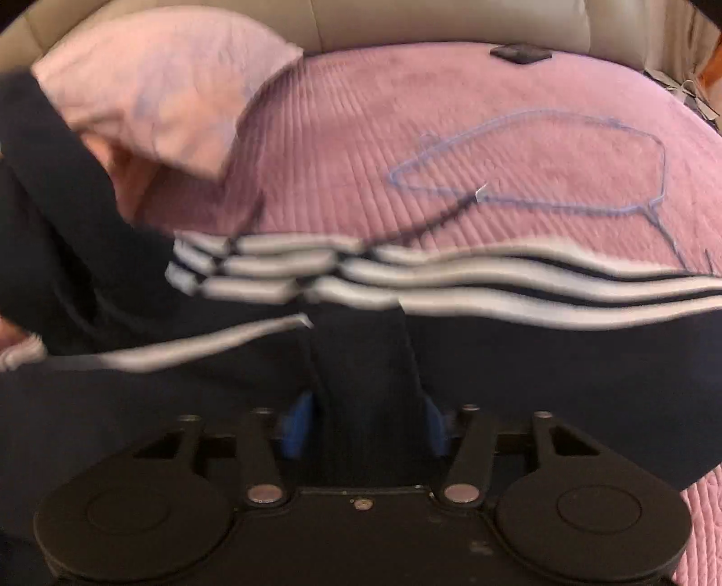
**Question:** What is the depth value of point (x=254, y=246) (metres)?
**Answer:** 0.236 metres

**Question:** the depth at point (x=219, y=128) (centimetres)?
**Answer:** 24.1 centimetres

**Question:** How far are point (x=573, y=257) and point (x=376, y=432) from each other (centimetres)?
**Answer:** 15.9 centimetres

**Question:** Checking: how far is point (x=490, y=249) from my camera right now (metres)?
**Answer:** 0.194 metres

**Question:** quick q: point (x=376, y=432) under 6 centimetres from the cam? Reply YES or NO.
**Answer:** NO

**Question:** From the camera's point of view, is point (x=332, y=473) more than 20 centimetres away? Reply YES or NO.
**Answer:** NO

